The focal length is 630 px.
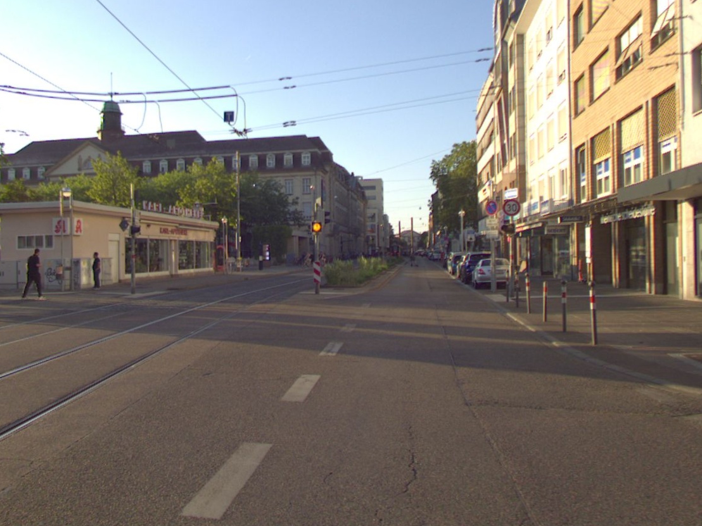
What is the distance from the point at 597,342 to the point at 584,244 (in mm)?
21704

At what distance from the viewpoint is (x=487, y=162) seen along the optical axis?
215 ft

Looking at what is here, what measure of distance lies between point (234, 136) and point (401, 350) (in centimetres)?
1219

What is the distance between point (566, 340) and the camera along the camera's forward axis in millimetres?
11951

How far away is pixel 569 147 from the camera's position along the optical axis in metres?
33.2

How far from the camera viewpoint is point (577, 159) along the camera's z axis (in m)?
32.4

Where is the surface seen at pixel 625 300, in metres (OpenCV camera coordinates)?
(8.77, 1.16, 22.28)

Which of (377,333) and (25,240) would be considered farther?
(25,240)

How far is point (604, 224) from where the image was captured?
27.7m

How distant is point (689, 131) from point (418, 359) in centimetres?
1346

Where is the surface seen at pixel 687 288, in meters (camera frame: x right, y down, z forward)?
(9.36, 0.70, 19.65)

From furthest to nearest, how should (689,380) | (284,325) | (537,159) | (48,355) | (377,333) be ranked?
1. (537,159)
2. (284,325)
3. (377,333)
4. (48,355)
5. (689,380)

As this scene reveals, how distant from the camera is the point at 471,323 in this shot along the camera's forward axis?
15.9m

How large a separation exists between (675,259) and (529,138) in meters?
24.1

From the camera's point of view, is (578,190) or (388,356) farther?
(578,190)

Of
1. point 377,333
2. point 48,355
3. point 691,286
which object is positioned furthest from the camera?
point 691,286

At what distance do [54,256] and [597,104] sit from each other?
2483 cm

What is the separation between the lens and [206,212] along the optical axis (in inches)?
2112

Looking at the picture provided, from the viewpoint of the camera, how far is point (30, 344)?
35.2 ft

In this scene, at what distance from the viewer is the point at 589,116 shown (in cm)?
2960

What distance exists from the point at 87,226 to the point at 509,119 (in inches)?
1316

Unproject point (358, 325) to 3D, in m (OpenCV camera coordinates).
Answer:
(0.13, 1.38, 14.58)
